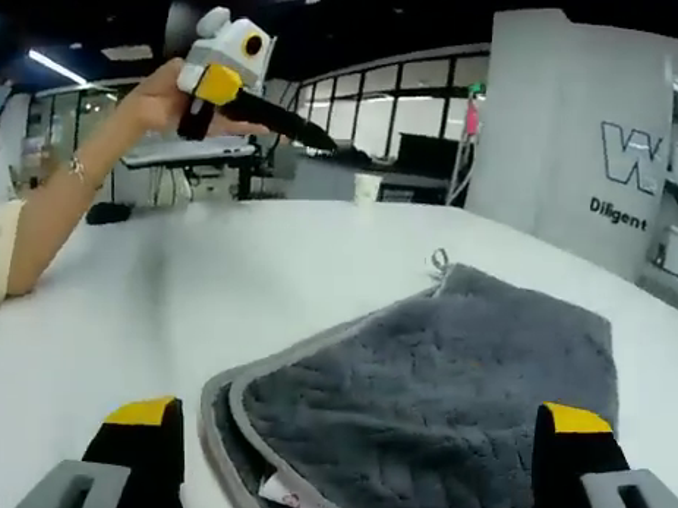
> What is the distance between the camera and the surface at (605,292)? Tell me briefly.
That's 0.474 meters.
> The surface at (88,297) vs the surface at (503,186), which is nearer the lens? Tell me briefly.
The surface at (88,297) is closest.
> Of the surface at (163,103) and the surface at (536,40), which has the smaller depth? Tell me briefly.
the surface at (163,103)
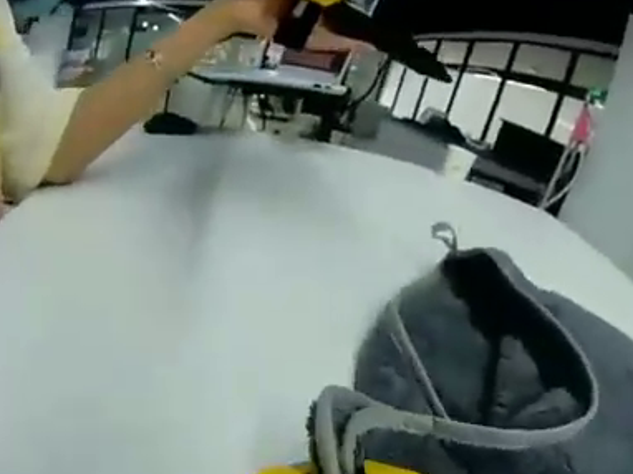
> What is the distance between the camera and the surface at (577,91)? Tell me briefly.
That's 2.773 meters.
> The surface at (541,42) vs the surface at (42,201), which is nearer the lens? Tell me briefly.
The surface at (42,201) is closest.
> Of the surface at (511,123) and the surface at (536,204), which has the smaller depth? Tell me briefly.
the surface at (536,204)
